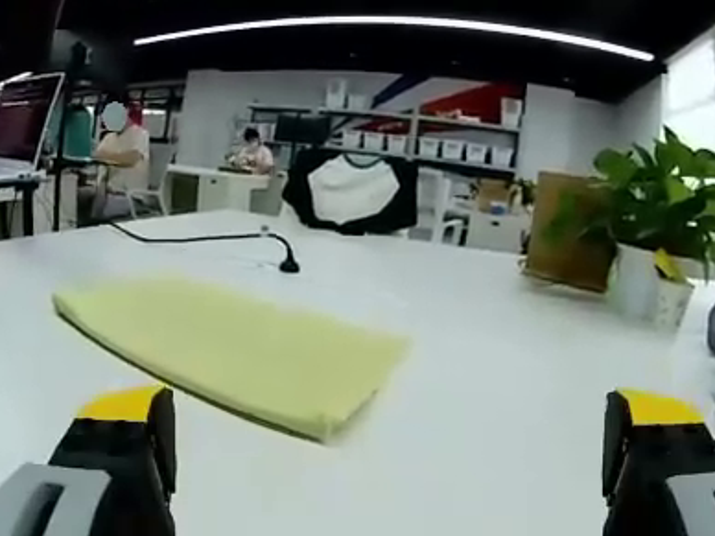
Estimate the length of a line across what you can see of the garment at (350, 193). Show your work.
True span ≈ 44.4 cm
Edge pixels: (288, 186), (415, 201)
Span in pixels = √((415 − 288)² + (201 − 186)²) = 128 px
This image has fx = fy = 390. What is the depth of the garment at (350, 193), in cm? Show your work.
Distance = focal length × true span / span in pixels = 390 × 44.4 / 128 = 135.3 cm
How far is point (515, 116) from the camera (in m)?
4.922
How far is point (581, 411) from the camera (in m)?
0.302
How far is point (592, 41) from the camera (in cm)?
323.7
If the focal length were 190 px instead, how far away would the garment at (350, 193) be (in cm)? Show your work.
Distance = focal length × true span / span in pixels = 190 × 44.4 / 128 = 65.9 cm
